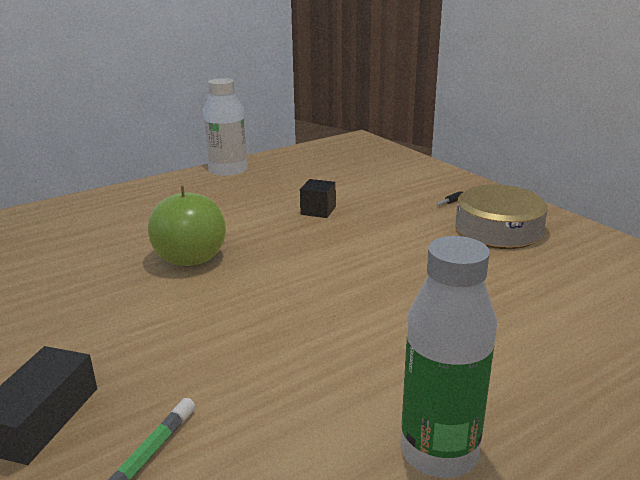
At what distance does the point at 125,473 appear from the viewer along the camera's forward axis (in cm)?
35.1

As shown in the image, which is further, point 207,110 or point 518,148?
point 518,148

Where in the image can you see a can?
[501, 216]

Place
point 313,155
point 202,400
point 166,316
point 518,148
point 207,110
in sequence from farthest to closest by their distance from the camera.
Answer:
1. point 518,148
2. point 313,155
3. point 207,110
4. point 166,316
5. point 202,400

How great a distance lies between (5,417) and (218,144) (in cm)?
46.1

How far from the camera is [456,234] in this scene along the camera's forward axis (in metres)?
0.630

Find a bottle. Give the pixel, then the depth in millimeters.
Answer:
(224, 129), 758 millimeters

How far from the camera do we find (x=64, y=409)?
39.6cm

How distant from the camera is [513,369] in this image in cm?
44.2

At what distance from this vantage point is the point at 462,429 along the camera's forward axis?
1.121 feet

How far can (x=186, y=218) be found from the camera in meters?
0.543

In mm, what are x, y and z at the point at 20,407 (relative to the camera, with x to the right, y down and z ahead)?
(-175, 98, 371)

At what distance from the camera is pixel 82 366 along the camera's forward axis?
16.11 inches

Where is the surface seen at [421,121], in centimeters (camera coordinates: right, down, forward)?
(59.8, -69.8, 374.3)

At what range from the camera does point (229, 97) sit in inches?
29.66

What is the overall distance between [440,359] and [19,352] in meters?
0.317

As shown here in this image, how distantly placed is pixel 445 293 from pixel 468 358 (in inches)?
1.42

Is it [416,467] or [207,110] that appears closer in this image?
[416,467]

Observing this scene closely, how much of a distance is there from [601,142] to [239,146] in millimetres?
453
